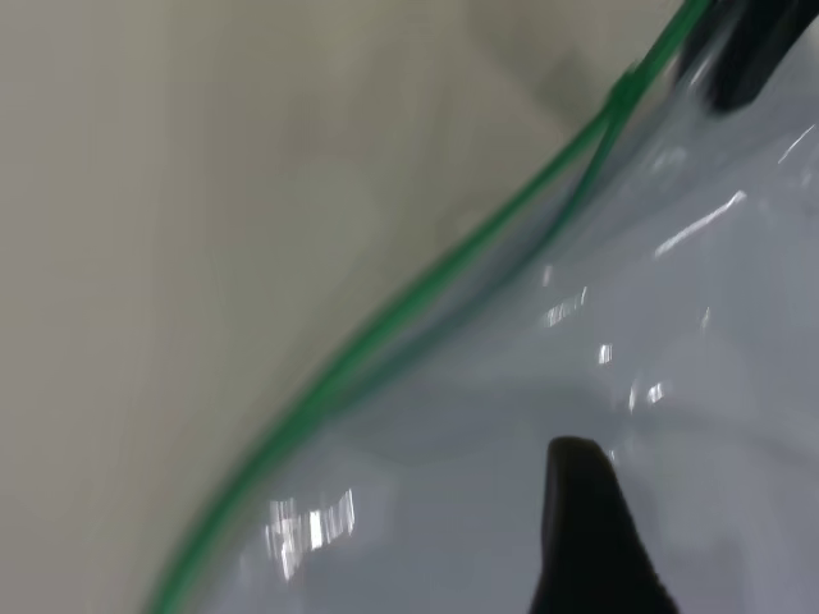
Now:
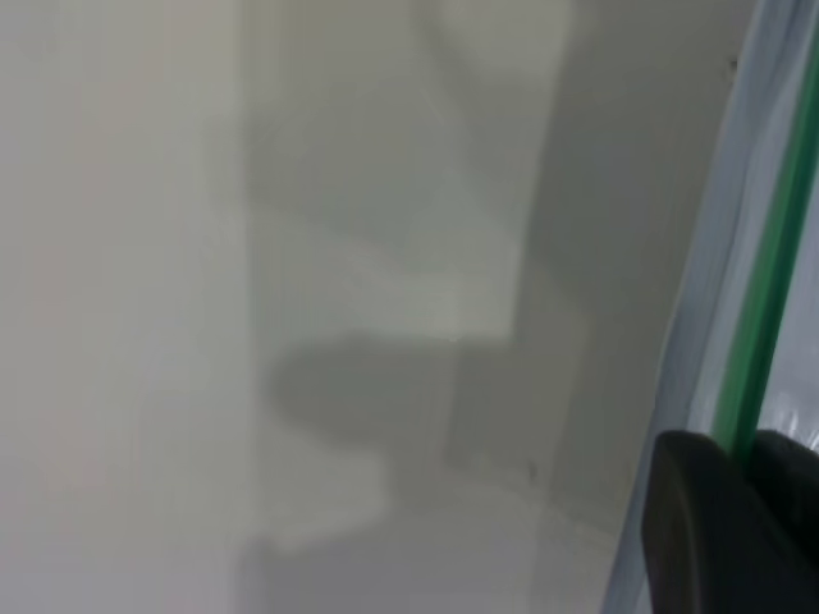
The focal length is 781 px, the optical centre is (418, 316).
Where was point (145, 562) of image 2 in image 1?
out of view
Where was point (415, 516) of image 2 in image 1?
out of view
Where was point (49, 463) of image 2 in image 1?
out of view
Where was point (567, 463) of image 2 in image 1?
out of view
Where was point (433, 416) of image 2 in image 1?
out of view
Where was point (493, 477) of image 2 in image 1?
out of view
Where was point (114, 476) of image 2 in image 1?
out of view
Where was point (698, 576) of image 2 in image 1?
on the gripper
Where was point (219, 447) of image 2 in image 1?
out of view
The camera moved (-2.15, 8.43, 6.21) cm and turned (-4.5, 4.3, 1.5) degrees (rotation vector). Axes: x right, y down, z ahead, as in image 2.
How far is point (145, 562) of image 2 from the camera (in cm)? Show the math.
In image 1: out of view, so can't triangulate
Depth by eye ≈ 23.1 cm
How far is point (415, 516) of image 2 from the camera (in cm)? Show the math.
In image 1: out of view, so can't triangulate
Depth by eye ≈ 23.5 cm
